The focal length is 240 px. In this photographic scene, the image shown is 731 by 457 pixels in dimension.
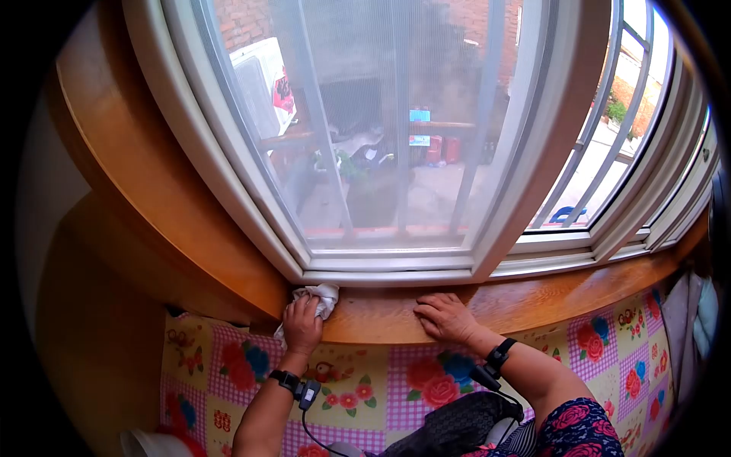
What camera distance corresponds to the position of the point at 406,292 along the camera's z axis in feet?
1.678

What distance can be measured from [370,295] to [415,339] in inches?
5.61

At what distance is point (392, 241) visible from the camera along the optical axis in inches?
24.78

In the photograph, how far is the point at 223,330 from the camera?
2.042 ft

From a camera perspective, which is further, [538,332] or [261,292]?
[538,332]

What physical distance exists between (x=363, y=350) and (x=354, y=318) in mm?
177

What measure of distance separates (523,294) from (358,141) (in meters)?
2.437

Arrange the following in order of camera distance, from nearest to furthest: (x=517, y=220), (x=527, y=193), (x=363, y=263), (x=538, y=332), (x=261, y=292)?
(x=527, y=193) → (x=517, y=220) → (x=261, y=292) → (x=363, y=263) → (x=538, y=332)

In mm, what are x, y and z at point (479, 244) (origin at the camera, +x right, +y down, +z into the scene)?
(214, 32, 428)

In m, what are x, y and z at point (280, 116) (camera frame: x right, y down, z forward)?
(-0.470, -0.580, 1.051)

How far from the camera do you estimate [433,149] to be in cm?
241.0

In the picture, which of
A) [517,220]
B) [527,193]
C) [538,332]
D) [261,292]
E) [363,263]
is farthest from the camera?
[538,332]

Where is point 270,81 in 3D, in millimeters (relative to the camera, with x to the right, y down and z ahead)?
(-497, -719, 909)

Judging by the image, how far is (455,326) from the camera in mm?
414

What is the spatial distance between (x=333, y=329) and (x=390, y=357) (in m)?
0.222

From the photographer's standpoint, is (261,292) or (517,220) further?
(261,292)

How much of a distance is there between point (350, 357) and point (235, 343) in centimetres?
40.0

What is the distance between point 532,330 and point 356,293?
583mm

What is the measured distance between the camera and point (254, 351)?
613 mm

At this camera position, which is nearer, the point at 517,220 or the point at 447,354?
the point at 517,220

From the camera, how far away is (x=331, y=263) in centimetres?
49.0

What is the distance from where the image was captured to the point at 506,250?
1.193 feet

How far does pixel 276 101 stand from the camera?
98.8cm
